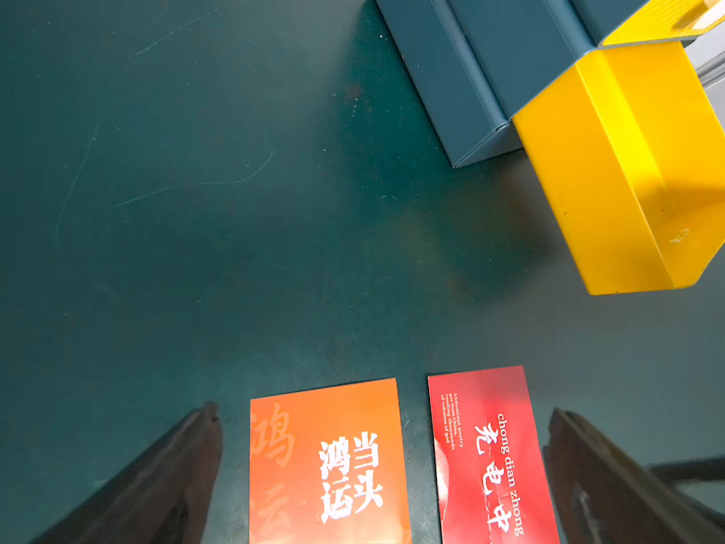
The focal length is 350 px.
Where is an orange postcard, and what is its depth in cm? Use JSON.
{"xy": [326, 446], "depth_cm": 21.8}
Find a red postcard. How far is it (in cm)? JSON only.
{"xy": [496, 507], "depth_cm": 25.1}
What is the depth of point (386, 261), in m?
0.272
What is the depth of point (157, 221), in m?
0.217
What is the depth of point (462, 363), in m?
0.274
